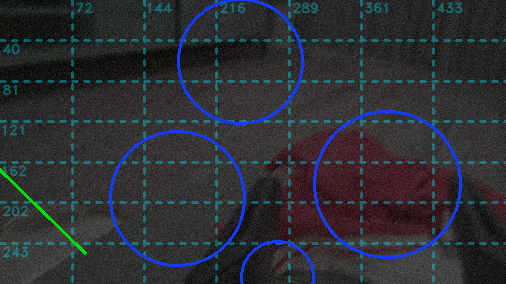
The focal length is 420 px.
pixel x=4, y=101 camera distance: 1.82 m
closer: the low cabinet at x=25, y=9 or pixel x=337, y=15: The low cabinet at x=25, y=9
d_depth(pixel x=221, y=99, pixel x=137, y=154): 0.64 m
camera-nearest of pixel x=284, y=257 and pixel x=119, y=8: Pixel x=284, y=257
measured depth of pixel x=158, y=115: 1.77 m
